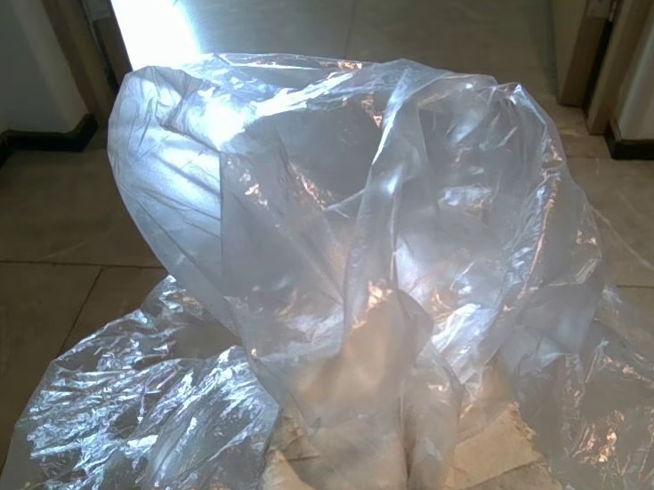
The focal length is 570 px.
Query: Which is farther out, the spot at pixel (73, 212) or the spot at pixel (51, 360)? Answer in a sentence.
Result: Given the spot at pixel (73, 212) and the spot at pixel (51, 360), the farther one from the lens is the spot at pixel (73, 212).
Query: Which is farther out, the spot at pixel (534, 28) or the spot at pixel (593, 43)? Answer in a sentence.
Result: Given the spot at pixel (534, 28) and the spot at pixel (593, 43), the farther one from the lens is the spot at pixel (534, 28).
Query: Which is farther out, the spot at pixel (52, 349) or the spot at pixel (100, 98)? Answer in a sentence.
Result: Given the spot at pixel (52, 349) and the spot at pixel (100, 98), the farther one from the lens is the spot at pixel (100, 98).
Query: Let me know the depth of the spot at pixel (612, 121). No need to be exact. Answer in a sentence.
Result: The spot at pixel (612, 121) has a depth from the camera of 4 ft.
